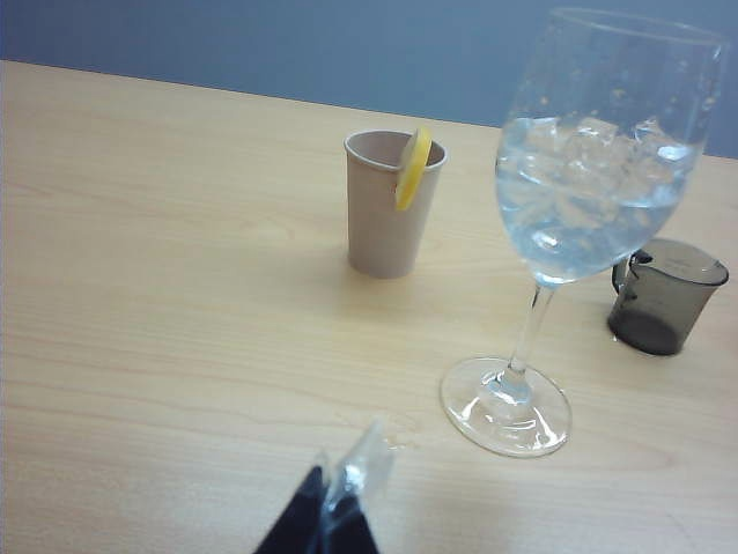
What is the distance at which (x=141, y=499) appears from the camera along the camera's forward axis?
23.2 cm

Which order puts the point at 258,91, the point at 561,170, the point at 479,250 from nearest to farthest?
the point at 561,170
the point at 479,250
the point at 258,91

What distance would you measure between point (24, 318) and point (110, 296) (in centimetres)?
4.8

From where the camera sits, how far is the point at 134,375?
0.955 feet

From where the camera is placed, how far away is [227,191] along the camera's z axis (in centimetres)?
48.7

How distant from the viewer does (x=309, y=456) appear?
0.259 meters

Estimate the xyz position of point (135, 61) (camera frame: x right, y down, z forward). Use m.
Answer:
(-0.325, -0.300, 0.743)

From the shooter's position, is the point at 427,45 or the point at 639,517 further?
the point at 427,45

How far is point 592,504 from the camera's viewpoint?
0.251 metres

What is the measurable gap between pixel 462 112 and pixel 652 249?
43.7 centimetres

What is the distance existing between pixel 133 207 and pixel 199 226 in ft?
0.200

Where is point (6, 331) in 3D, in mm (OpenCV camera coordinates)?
(-210, 31, 308)

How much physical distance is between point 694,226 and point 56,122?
68.6 centimetres

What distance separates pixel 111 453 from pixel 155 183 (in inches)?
11.74

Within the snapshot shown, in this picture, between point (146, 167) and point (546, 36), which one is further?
point (146, 167)

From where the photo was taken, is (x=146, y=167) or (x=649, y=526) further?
(x=146, y=167)

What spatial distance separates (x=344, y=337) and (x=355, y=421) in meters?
0.068

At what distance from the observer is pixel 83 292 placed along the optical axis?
34.5 centimetres

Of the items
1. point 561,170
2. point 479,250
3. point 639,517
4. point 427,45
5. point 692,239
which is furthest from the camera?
point 427,45

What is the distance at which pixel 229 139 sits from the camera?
59.8 cm

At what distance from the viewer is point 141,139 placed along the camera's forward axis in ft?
1.866

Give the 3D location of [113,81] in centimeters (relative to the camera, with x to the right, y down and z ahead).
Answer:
(-34.7, -26.7, 72.7)

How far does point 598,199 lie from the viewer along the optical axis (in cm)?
19.4
